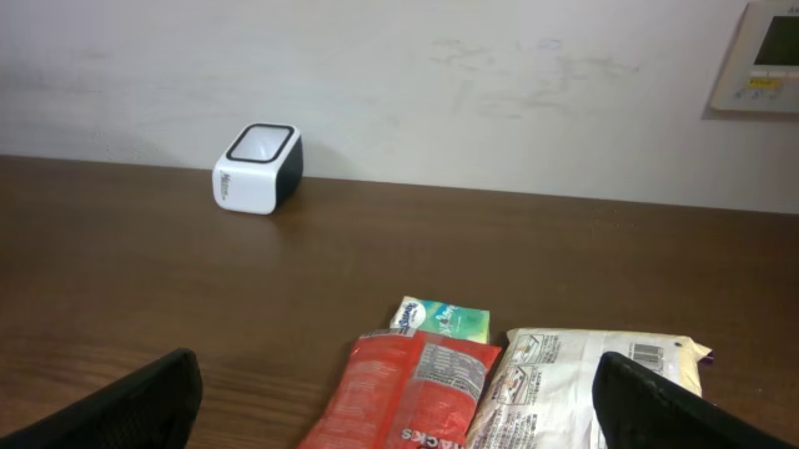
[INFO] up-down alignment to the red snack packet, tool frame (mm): down by 124
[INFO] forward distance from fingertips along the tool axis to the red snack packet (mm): 101
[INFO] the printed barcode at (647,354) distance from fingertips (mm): 226
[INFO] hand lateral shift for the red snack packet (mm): right by 4
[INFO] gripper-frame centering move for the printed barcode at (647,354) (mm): right by 156 and down by 108
